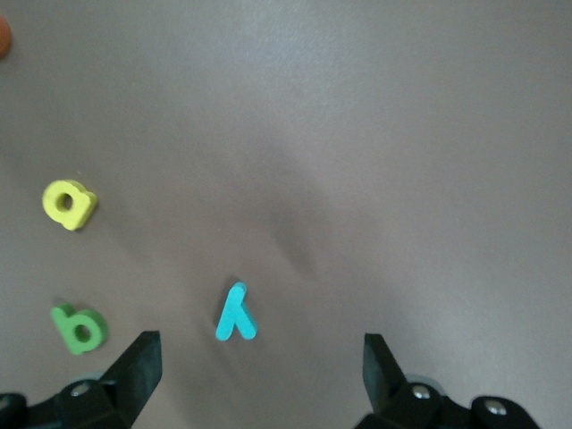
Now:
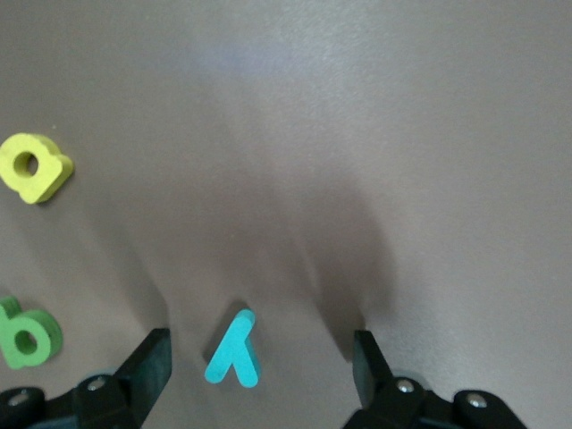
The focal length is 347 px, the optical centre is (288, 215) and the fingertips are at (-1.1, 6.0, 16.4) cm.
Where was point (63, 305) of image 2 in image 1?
[105, 302]
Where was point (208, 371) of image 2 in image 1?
[218, 332]
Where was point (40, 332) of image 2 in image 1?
[92, 324]
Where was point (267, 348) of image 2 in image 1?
[260, 308]
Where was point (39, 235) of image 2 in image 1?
[80, 252]
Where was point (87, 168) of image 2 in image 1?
[107, 198]
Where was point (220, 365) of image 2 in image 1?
[226, 326]
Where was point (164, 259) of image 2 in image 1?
[173, 255]
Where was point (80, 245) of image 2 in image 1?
[111, 255]
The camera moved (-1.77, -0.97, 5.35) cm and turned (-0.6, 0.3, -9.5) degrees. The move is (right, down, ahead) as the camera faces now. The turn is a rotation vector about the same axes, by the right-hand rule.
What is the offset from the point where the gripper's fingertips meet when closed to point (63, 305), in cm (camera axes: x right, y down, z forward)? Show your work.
Match in image 1: (105, 302)
Lens distortion: small
Corrected for the turn = (105, 302) rotated by (0.6, -0.3, 9.5) degrees = (91, 267)
Shift in y = 267 - 305 = -38 px
Pixels from centre = 267 - 215 = 52 px
Depth = (focal length * move down - pixels from centre * move ahead) / shift = (347 * (-0.97) - 52 * 5.35) / (-38) = (-336.59 - 278.2) / (-38) = -614.79 / (-38) = 16.2 cm
Right of the camera = (x - centre x) * depth / focal length = (63 - 288) * 16.2 / 347 = -10.5 cm
Down from the camera = (y - centre y) * depth / focal length = (305 - 215) * 16.2 / 347 = 4.2 cm
From the fingertips = (right, down, depth) - fingertips = (-10.5, 4.2, 16.2) - (-1.1, 6.0, 16.4) = (-9.4, -1.8, -0.2) cm
If I closed now, would that point be between the fingertips? no
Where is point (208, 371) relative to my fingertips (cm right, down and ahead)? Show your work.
Match in image 1: (218, 332)
Lens distortion: small
Corrected for the turn = (218, 332) rotated by (0.6, -0.3, 9.5) degrees = (198, 315)
Shift in y = 315 - 371 = -56 px
Pixels from centre = 315 - 215 = 100 px
Depth = (focal length * move down - pixels from centre * move ahead) / shift = (347 * (-0.97) - 100 * 5.35) / (-56) = (-336.59 - 535) / (-56) = -871.59 / (-56) = 15.6 cm
Right of the camera = (x - centre x) * depth / focal length = (208 - 288) * 15.6 / 347 = -3.6 cm
Down from the camera = (y - centre y) * depth / focal length = (371 - 215) * 15.6 / 347 = 7.0 cm
From the fingertips = (right, down, depth) - fingertips = (-3.6, 7.0, 15.6) - (-1.1, 6.0, 16.4) = (-2.5, 1.0, -0.8) cm
If I closed now, would that point be between the fingertips? maybe
